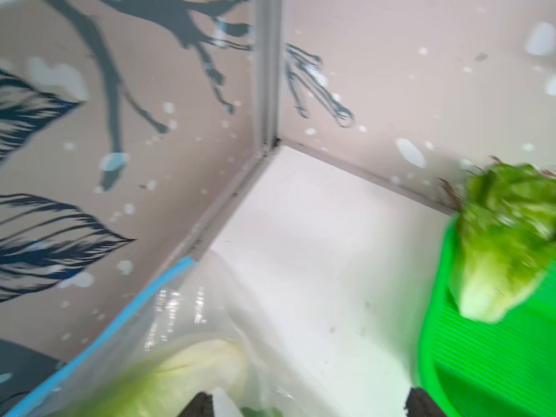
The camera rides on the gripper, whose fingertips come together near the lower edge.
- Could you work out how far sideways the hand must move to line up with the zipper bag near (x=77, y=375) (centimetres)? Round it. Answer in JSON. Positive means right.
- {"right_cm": -20}
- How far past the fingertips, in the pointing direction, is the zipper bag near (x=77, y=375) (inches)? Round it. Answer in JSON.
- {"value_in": 4}
